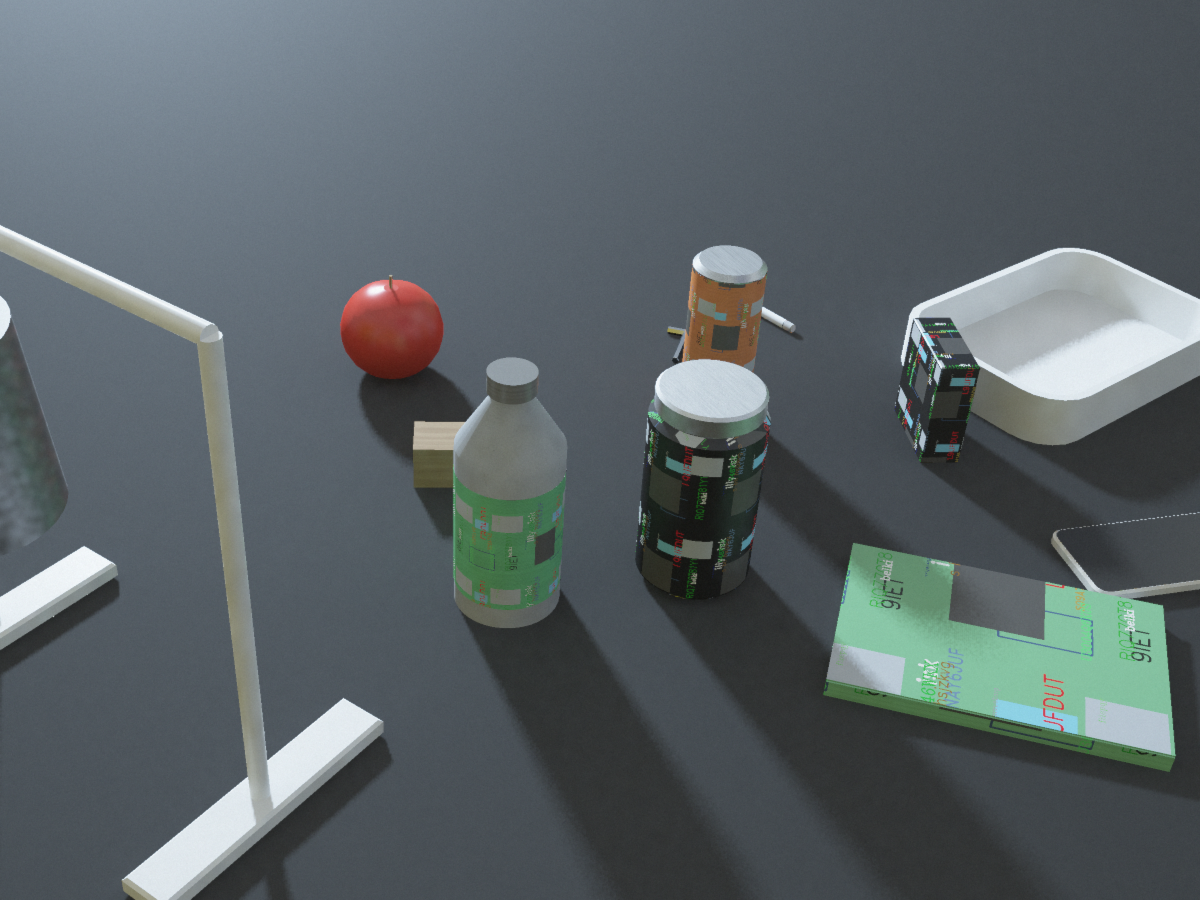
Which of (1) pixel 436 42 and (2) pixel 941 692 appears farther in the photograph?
(1) pixel 436 42

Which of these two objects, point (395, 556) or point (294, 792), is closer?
point (294, 792)

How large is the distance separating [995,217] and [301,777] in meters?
0.936

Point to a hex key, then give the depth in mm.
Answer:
[680, 343], 1193 mm

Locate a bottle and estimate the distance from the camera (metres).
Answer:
[509, 502], 0.854 metres

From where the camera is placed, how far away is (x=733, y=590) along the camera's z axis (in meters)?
0.952

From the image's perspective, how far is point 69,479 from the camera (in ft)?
3.308

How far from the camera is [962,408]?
1057mm

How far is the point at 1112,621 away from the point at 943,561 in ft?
0.364

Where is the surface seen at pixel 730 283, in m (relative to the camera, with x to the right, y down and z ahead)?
(0.091, -0.115, 1.020)

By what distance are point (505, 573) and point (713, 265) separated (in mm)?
286

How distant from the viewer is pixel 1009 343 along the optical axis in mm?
1228

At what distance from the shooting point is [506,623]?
0.908 metres

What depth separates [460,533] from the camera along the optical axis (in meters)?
0.886

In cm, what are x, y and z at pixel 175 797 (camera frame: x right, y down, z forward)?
(-22.7, 18.6, 78.6)

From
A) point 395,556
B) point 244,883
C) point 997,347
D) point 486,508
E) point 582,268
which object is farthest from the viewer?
point 582,268

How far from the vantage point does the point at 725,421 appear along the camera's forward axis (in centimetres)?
86.1

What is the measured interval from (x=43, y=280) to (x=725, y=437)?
663 mm

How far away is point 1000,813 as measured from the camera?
2.656 feet
